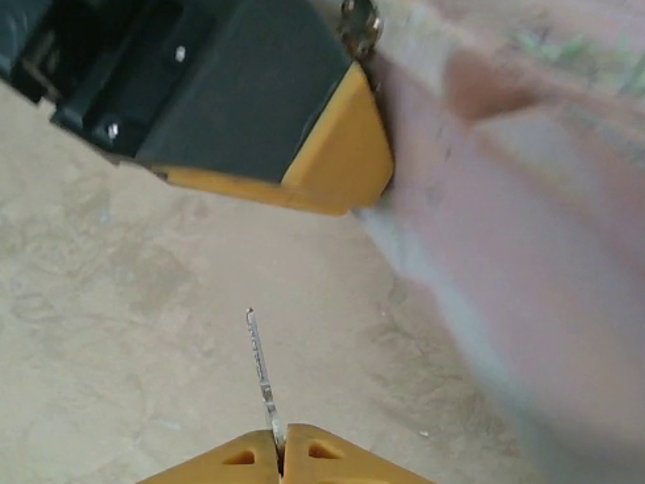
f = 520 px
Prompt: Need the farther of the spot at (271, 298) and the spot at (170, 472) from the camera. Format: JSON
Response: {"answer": "spot at (271, 298)"}

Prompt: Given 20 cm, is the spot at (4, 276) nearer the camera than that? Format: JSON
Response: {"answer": false}

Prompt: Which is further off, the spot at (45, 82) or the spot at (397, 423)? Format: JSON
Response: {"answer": "spot at (397, 423)"}

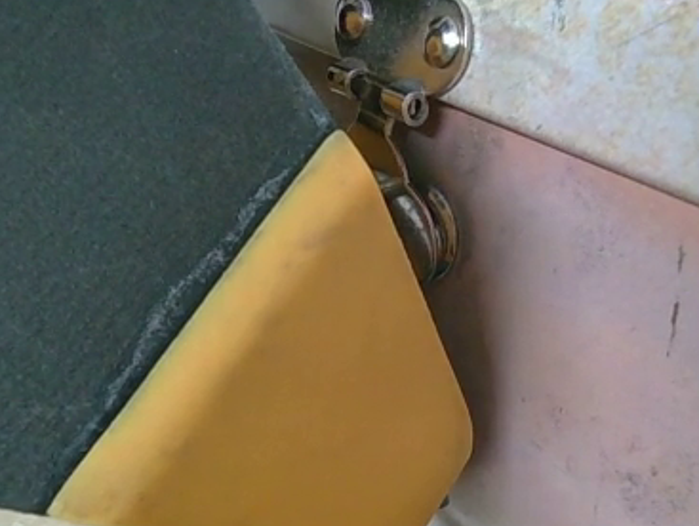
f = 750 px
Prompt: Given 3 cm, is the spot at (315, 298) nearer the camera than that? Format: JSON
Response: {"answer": false}

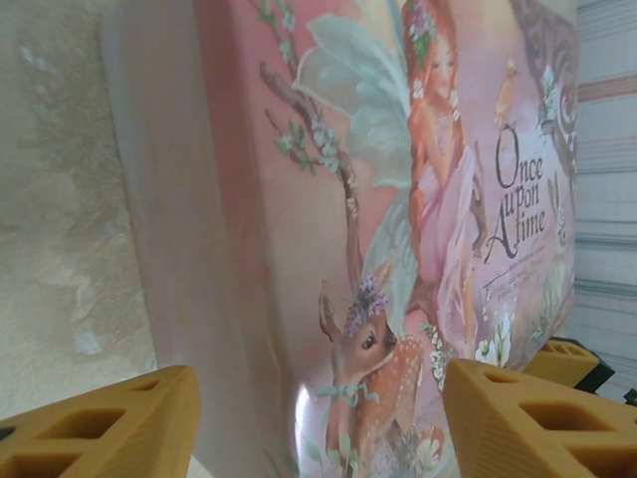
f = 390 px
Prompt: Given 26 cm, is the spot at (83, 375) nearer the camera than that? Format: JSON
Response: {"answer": true}

